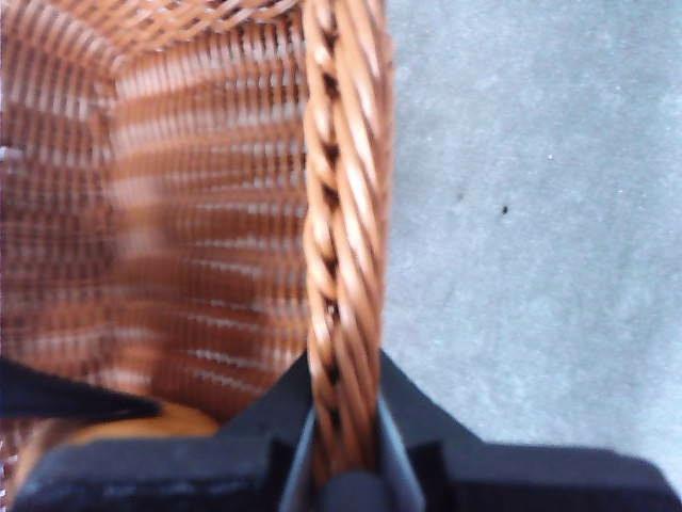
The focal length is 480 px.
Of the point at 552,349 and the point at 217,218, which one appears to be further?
the point at 552,349

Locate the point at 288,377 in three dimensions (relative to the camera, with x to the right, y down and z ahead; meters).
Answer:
(-0.013, 0.026, 0.103)

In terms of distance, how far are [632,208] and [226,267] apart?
184 mm

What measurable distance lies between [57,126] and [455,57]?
0.674 ft

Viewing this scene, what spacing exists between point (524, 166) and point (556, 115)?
0.029 metres

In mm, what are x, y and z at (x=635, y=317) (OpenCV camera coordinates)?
(129, 28, 217)

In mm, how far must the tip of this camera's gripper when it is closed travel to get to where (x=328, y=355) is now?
41

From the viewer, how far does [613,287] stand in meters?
0.222

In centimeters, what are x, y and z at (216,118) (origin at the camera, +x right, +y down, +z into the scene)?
(-5.5, -5.6, 20.0)

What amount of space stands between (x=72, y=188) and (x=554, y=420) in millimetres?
252

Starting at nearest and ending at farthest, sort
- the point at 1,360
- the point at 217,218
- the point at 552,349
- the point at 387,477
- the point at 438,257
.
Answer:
the point at 387,477
the point at 1,360
the point at 217,218
the point at 552,349
the point at 438,257

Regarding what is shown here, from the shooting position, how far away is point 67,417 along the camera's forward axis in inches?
6.62

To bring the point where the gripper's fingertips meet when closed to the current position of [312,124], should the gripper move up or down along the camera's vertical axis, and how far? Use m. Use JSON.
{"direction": "up", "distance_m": 0.052}

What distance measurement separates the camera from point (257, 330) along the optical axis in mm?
187

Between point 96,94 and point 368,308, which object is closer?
point 368,308

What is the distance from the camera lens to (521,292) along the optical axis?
0.784 feet

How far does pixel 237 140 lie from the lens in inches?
7.66

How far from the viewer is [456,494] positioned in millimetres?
53

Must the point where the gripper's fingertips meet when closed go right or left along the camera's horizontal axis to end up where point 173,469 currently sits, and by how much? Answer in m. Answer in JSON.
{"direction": "left", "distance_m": 0.019}

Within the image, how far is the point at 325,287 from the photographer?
0.093m

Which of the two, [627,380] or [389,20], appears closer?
[627,380]

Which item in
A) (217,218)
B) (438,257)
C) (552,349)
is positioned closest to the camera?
(217,218)

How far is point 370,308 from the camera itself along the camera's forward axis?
0.299 feet

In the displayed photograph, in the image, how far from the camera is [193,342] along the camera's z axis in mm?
205

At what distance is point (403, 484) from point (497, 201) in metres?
0.201

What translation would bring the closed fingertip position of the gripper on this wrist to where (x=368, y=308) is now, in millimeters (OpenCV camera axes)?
(4, -16, -43)
